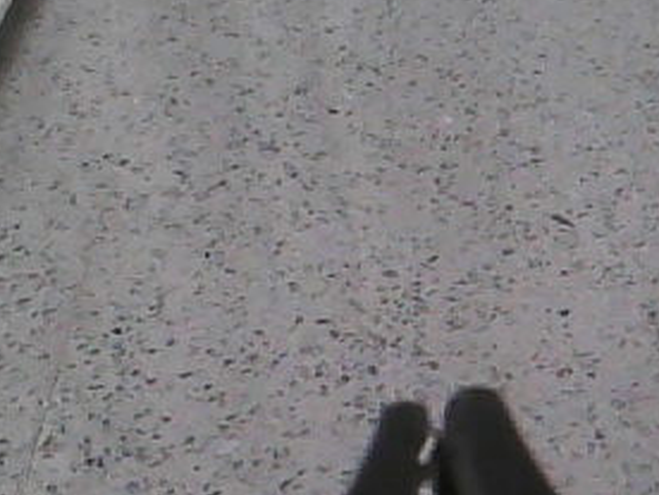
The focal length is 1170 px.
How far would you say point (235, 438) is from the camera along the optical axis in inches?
10.41

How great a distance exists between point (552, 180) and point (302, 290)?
0.258ft

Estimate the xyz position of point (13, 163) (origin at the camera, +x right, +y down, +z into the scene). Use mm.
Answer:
(-87, -23, 333)

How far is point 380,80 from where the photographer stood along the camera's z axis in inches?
14.04

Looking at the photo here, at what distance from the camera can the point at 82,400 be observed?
0.899ft

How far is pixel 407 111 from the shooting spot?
1.134 ft

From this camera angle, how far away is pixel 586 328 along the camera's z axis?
28.2 centimetres

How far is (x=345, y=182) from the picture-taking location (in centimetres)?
32.3

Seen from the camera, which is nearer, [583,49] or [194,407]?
[194,407]

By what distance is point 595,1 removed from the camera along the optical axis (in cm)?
38.5

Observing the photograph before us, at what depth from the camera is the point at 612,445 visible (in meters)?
0.258

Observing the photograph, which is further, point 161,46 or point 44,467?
point 161,46

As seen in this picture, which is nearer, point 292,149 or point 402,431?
point 402,431

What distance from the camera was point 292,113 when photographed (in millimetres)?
346

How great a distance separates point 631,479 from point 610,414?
0.68 inches

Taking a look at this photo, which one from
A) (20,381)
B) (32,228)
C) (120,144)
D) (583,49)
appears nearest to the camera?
(20,381)

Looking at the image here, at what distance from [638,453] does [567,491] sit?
1.9cm

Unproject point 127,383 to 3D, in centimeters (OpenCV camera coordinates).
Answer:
(-4.6, 3.1, 27.7)

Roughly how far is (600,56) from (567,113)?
0.033 m

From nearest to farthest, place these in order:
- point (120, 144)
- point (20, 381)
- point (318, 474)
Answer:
point (318, 474) → point (20, 381) → point (120, 144)

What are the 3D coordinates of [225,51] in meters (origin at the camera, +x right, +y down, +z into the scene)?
(-0.033, -0.062, 0.370)

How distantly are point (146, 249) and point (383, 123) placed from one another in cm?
8.0

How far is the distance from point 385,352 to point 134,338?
0.060m
